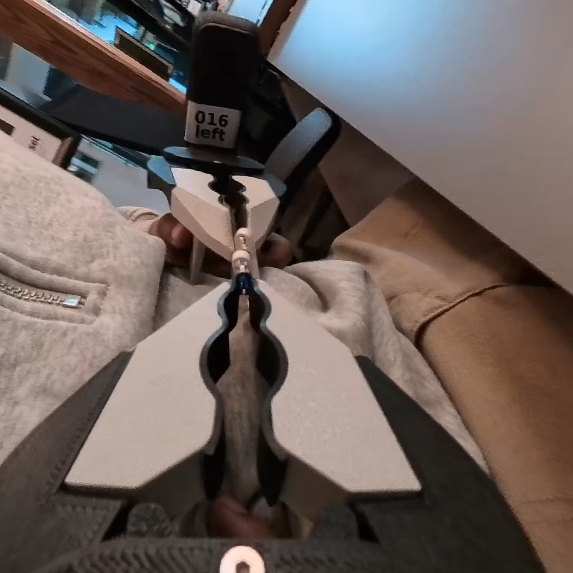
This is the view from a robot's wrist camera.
nearer the camera? pixel (506, 236) or pixel (220, 78)
Answer in a sentence.
Of pixel (220, 78) and pixel (506, 236), the one nearer the lens is pixel (506, 236).
What depth does the camera see pixel (57, 376) at? I need it in centimetres. Answer in a sentence.
The camera sees pixel (57, 376) at a depth of 11.4 centimetres.
What distance separates pixel (492, 309) from the camera? I need it in centimetres. Answer in a sentence.
The estimated depth of pixel (492, 309) from the camera is 17.1 centimetres.
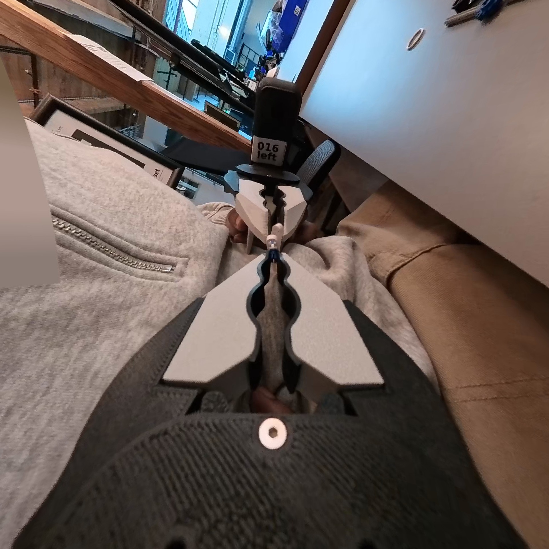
nearer the camera? pixel (200, 396) or pixel (18, 5)
Answer in a sentence.
Of pixel (18, 5) and pixel (200, 396), the one nearer the lens is pixel (200, 396).
What depth does the camera see pixel (488, 369) at? I need it in centimetres. Answer in a sentence.
The camera sees pixel (488, 369) at a depth of 11.6 centimetres.
What distance separates pixel (263, 249) from the camera? I need it in centimetres. Answer in a sentence.
The estimated depth of pixel (263, 249) from the camera is 22.3 centimetres.
